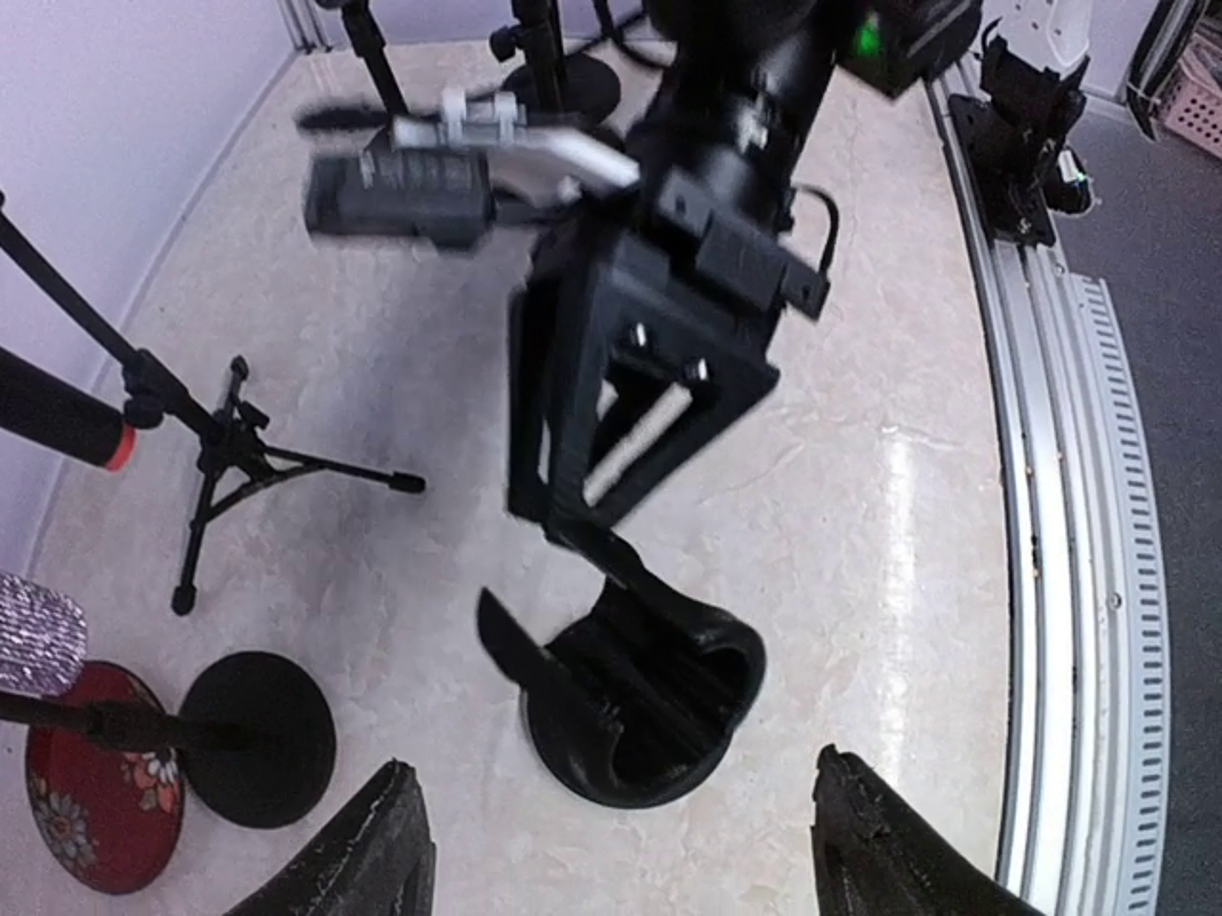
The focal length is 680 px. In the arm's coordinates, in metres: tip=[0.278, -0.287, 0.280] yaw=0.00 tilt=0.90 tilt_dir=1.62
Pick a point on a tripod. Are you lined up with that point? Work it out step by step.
Tripod: pixel (231, 447)
Where the gripper would land, going straight down: (650, 765)
Error right in the picture ≈ -0.236 m
Error up in the picture ≈ 0.166 m
Picture right, in the arm's axes = (cos(yaw), sin(yaw)) = (cos(0.00), sin(0.00)) = (1.000, 0.000)
Picture up, in the arm's axes = (-sin(yaw), cos(yaw)) = (0.000, 1.000)
Move = error right · picture right + error up · picture up = -0.236 · (1.000, 0.000) + 0.166 · (0.000, 1.000) = (-0.236, 0.166) m
Goal = tip + move = (0.278, -0.287) + (-0.236, 0.166) = (0.042, -0.121) m
Length of the move = √((-0.236)² + 0.166²) = 0.289 m
Lined up (within 0.02 m)? 0.289 ≥ 0.02, so no
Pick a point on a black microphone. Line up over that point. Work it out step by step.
Black microphone: pixel (48, 411)
Where the gripper would land, going straight down: (650, 765)
Error right in the picture ≈ -0.276 m
Error up in the picture ≈ 0.135 m
Picture right, in the arm's axes = (cos(yaw), sin(yaw)) = (cos(0.00), sin(0.00)) = (1.000, 0.000)
Picture up, in the arm's axes = (-sin(yaw), cos(yaw)) = (0.000, 1.000)
Move = error right · picture right + error up · picture up = -0.276 · (1.000, 0.000) + 0.135 · (0.000, 1.000) = (-0.276, 0.135) m
Goal = tip + move = (0.278, -0.287) + (-0.276, 0.135) = (0.002, -0.152) m
Length of the move = √((-0.276)² + 0.135²) = 0.307 m
Lined up before moving (within 0.02 m)? 0.307 ≥ 0.02, so no
